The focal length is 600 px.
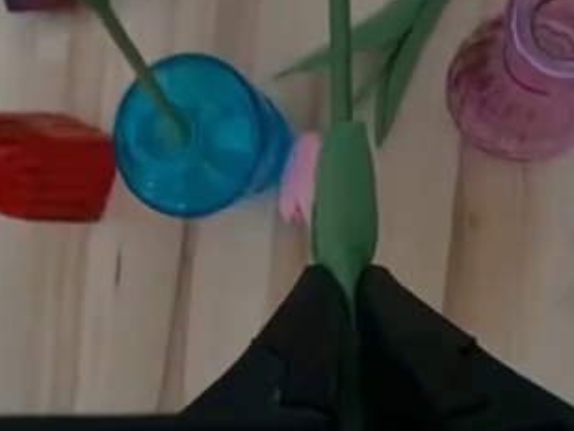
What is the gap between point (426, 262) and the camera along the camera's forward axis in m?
0.31

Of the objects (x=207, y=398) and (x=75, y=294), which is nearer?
(x=207, y=398)

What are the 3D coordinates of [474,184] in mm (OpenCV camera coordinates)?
(94, -15, 299)

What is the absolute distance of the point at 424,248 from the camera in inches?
12.13

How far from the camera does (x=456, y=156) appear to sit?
0.30m

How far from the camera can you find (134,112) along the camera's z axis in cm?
25.0

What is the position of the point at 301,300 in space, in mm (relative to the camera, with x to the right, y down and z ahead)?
(2, 12, 89)

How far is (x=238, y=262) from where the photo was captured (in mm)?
336

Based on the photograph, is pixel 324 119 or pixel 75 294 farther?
pixel 75 294

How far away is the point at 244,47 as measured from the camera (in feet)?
1.07

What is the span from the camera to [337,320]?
83mm

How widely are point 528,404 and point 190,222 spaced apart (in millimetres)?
293

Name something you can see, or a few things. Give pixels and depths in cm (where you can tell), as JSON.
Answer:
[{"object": "pink bud", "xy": [300, 175]}, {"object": "blue vase", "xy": [197, 134], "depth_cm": 24.3}, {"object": "pink vase", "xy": [543, 51], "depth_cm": 15.6}, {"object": "green tulip stem", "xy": [344, 199], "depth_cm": 10.8}, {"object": "red vase", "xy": [15, 166], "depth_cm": 29.0}]

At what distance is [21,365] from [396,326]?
0.36m

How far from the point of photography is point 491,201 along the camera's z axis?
0.976 ft

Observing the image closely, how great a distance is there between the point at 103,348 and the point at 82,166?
11.1cm

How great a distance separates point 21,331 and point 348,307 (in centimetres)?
34.0

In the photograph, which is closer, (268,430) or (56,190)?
(268,430)
